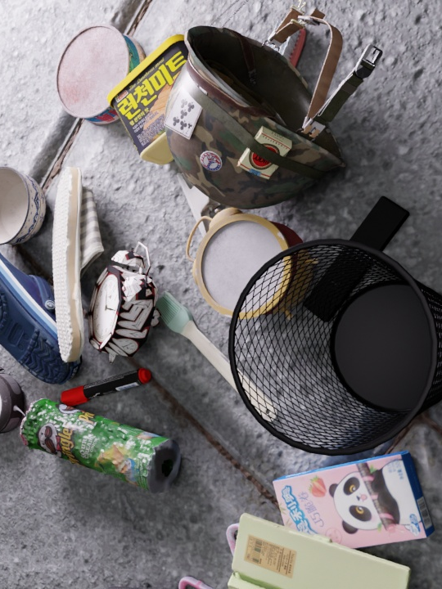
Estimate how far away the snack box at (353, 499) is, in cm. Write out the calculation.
Edge pixels: (282, 521), (422, 492)
True size parallel to the image plane ≈ 15.5 cm
Size in pixels = sqrt((422 - 282)^2 + (521 - 492)^2) = 143 px
Focal length ≈ 750 px
Depth = focal length * true size / size in pixels = 750 * 15.5 / 143 = 81.3 cm
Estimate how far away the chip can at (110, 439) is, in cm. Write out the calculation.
Edge pixels: (22, 419), (178, 471)
True size parallel to the image plane ≈ 21.7 cm
Size in pixels = sqrt((178 - 22)^2 + (471 - 419)^2) = 164 px
Depth = focal length * true size / size in pixels = 750 * 21.7 / 164 = 99.2 cm
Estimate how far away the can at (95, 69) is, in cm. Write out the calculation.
Edge pixels: (115, 27), (76, 117)
True size parallel to the image plane ≈ 13.6 cm
Size in pixels = sqrt((115 - 76)^2 + (117 - 27)^2) = 98 px
Depth = focal length * true size / size in pixels = 750 * 13.6 / 98 = 104.1 cm
